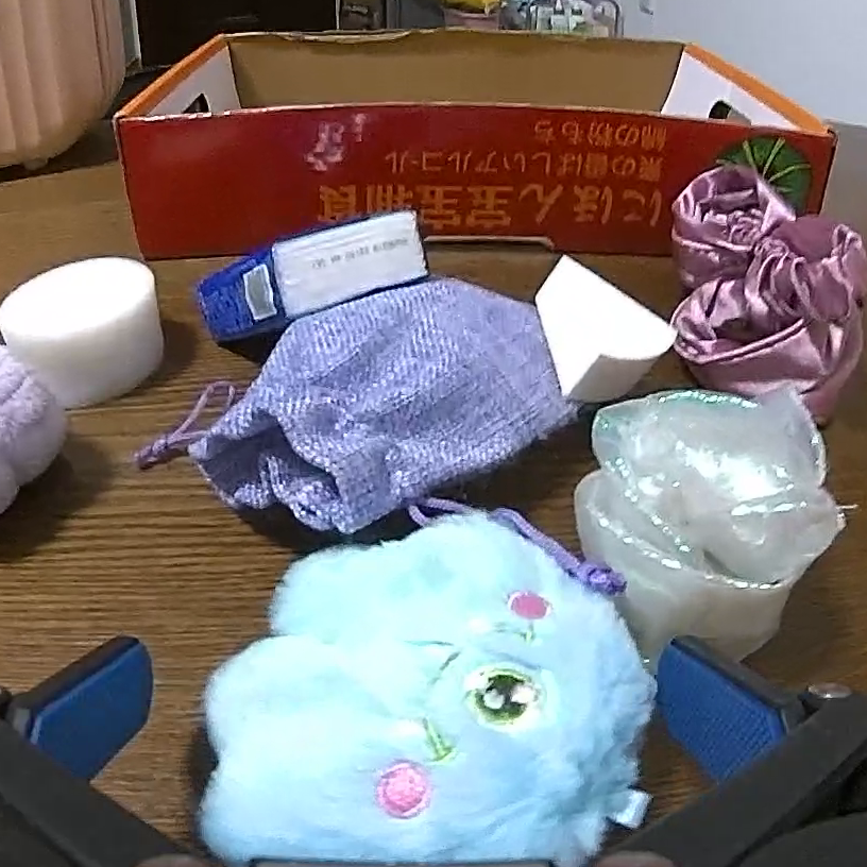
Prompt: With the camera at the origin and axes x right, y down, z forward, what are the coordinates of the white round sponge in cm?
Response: (-10.8, -4.3, 24.8)

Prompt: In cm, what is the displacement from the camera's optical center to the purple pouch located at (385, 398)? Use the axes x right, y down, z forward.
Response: (-0.5, -1.2, 19.4)

